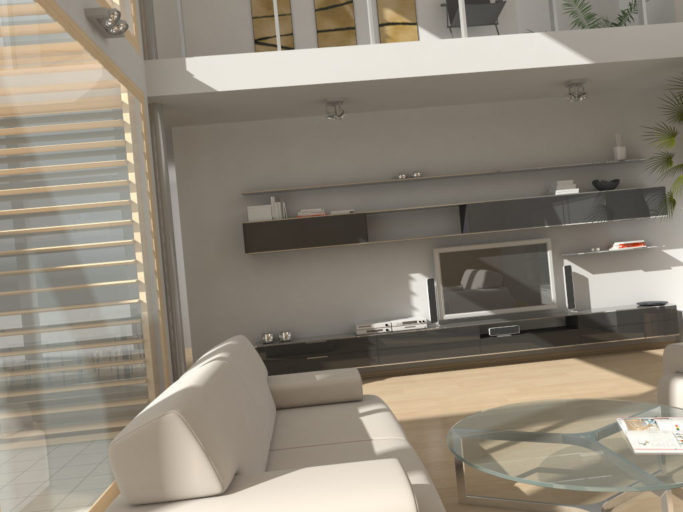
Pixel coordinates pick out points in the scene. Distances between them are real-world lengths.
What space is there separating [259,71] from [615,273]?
13.6 ft

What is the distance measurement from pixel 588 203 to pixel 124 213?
4378 millimetres

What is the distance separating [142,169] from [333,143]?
7.11ft

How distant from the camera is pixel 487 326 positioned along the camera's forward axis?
6.13 metres

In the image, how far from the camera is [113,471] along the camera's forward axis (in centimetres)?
169

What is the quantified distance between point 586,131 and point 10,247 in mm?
5616

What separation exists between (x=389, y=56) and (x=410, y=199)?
5.23ft

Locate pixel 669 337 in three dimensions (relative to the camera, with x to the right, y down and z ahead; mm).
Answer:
(3468, 863, 6245)

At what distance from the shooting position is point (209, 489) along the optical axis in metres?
1.70

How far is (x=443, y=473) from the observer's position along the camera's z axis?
10.7 ft

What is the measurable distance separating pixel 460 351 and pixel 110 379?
11.4 feet

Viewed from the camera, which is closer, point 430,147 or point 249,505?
point 249,505

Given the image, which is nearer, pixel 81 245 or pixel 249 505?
pixel 249 505

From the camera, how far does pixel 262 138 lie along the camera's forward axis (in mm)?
6010

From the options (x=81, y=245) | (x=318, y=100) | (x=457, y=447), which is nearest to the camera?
(x=457, y=447)

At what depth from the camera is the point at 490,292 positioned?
6046mm

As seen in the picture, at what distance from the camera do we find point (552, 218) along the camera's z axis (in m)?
5.88

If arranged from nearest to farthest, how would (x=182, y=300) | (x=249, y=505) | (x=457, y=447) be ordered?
(x=249, y=505)
(x=457, y=447)
(x=182, y=300)

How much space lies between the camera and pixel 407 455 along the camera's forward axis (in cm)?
238

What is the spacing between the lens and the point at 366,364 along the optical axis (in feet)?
18.9

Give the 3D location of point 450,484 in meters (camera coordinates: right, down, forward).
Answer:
(0.57, 1.20, 3.10)

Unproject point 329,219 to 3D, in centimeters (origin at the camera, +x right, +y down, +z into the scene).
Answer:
(-11, -36, 575)

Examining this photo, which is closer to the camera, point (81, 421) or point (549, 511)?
point (549, 511)
